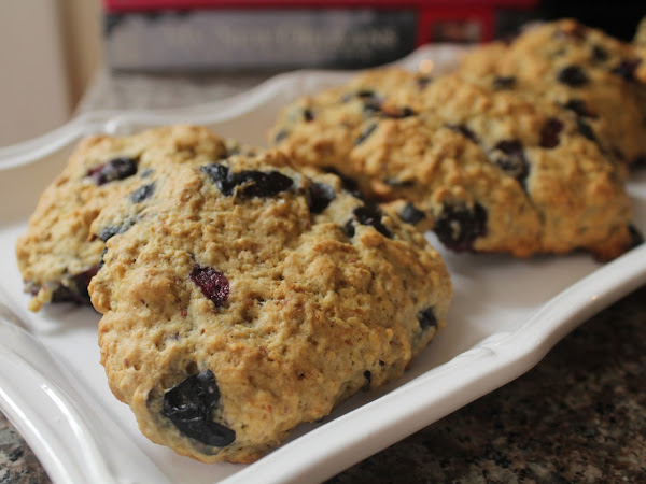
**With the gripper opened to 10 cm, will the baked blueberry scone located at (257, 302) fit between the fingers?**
yes

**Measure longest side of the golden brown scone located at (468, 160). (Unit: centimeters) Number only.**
10.1

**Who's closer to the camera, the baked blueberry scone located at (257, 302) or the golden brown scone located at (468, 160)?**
baked blueberry scone

